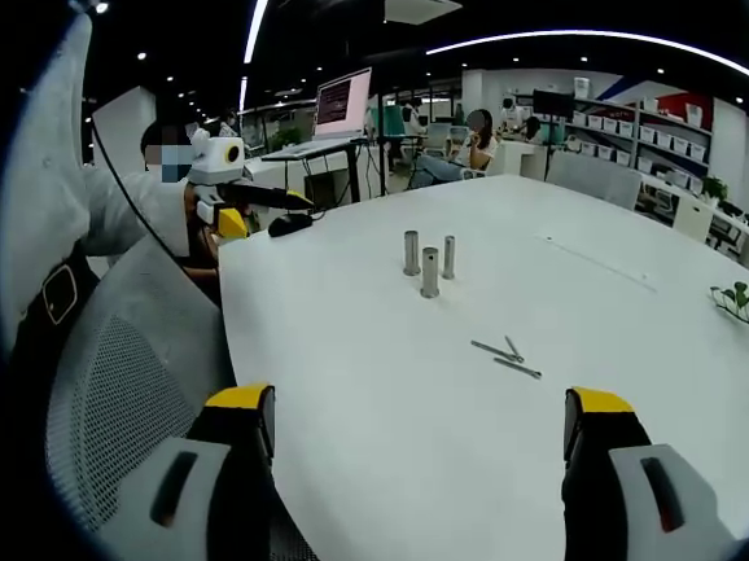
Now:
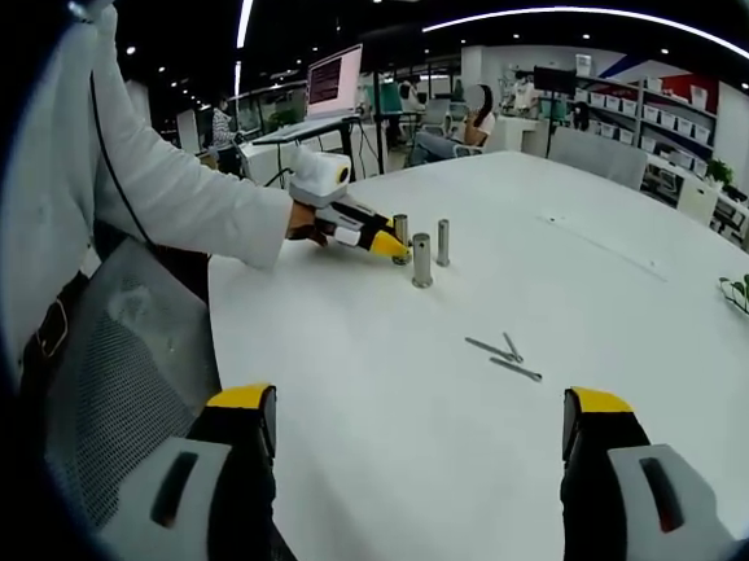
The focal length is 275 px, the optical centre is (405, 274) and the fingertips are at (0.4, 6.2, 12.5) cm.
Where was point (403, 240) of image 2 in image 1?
[413, 254]
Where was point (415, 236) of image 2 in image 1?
[425, 250]
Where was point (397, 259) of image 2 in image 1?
[407, 271]
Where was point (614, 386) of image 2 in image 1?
[608, 384]
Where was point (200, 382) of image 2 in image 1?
[210, 382]
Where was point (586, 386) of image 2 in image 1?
[587, 386]
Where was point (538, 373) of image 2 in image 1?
[538, 371]
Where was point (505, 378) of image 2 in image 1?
[508, 377]
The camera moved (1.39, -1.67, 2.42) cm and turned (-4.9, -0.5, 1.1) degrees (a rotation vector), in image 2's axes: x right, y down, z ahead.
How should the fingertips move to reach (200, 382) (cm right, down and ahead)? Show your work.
In image 1: (210, 382)
Lens distortion: too large to triangulate
Estimated depth ≈ 22.9 cm
Right of the camera ≈ -23.4 cm
Down from the camera ≈ 12.4 cm
From the fingertips = (right, down, depth) - fingertips = (-23.4, 12.4, 22.9) - (0.4, 6.2, 12.5) = (-23.8, 6.2, 10.4) cm
Between the fingers? no
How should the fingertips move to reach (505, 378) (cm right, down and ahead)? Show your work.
In image 1: (508, 377)
Lens distortion: significant, but it mostly cancels in the depth
Without the rotation = (508, 377) rotated by (4.9, 0.5, -1.1) degrees = (510, 349)
Disparity in y = 349 - 378 = -29 px
Pixels from centre = 349 - 274 = 75 px
Depth = (focal length × move down - pixels from centre × move ahead) / disparity = (275 × (-1.67) - 75 × 2.42) / (-29) = (-459.25 - 181.5) / (-29) = -640.75 / (-29) = 22.1 cm
Right of the camera ≈ 9.0 cm
Down from the camera ≈ 9.3 cm
From the fingertips = (right, down, depth) - fingertips = (9.0, 9.3, 22.1) - (0.4, 6.2, 12.5) = (8.6, 3.1, 9.6) cm
Between the fingers? no
